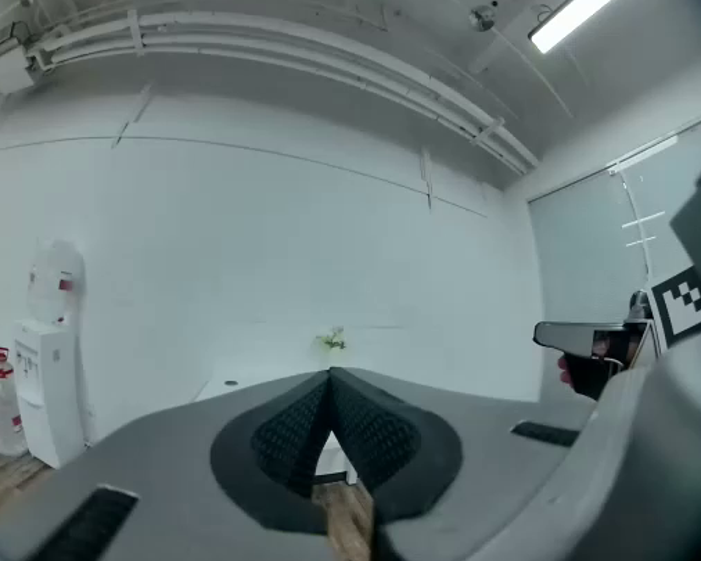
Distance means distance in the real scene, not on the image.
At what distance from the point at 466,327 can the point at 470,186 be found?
1595 mm

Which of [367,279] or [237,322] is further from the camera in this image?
[367,279]

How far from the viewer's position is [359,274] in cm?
140.5

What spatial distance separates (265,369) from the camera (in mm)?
1096

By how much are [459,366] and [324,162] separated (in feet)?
6.54

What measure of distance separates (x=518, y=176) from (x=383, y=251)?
2408 millimetres

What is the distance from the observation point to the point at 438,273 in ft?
5.55

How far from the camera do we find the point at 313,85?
5.041 feet

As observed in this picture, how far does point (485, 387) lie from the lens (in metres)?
1.76

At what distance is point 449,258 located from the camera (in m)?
1.77

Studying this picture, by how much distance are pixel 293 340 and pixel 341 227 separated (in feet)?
2.62

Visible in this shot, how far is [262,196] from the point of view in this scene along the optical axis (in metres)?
1.22

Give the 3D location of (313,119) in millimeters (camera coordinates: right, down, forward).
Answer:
(-298, -1376, 1472)

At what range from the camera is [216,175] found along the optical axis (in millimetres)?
1115

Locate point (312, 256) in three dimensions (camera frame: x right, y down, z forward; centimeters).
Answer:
(-24.0, -14.8, 129.7)

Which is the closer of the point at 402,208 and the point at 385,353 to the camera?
the point at 385,353

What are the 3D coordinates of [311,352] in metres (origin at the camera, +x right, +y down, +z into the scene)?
(-0.230, 0.433, 1.209)

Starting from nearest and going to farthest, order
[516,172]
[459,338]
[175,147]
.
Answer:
1. [175,147]
2. [459,338]
3. [516,172]

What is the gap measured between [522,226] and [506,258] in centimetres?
51.0

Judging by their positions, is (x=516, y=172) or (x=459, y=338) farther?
(x=516, y=172)

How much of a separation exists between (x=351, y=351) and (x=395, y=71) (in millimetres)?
2040

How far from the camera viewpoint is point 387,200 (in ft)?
5.24

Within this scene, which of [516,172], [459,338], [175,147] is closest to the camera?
[175,147]
